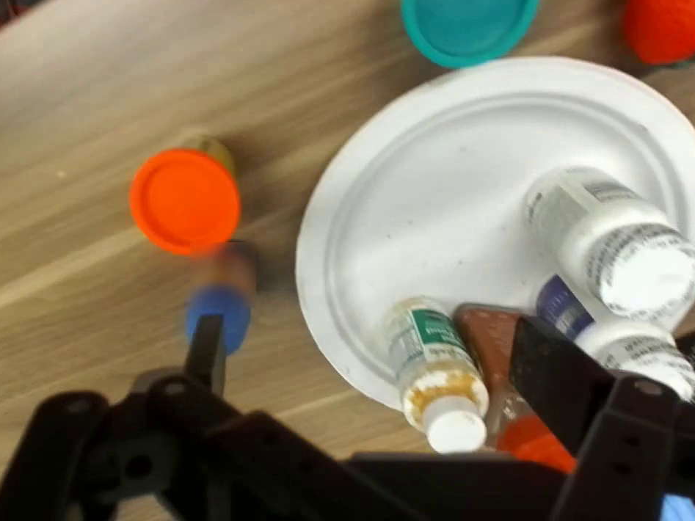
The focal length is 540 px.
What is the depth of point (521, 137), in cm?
28.0
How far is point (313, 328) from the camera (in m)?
0.316
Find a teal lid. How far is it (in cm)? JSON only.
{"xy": [467, 26], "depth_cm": 21.3}
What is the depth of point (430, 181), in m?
0.293
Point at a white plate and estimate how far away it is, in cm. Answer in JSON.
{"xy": [415, 232], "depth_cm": 30.7}
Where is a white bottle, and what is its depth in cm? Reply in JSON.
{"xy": [627, 257], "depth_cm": 21.8}
